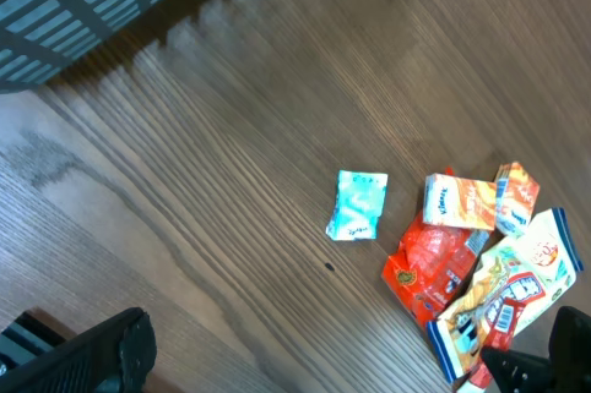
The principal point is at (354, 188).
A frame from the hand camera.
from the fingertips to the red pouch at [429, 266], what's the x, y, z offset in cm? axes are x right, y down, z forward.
8.5, 5.0, 33.7

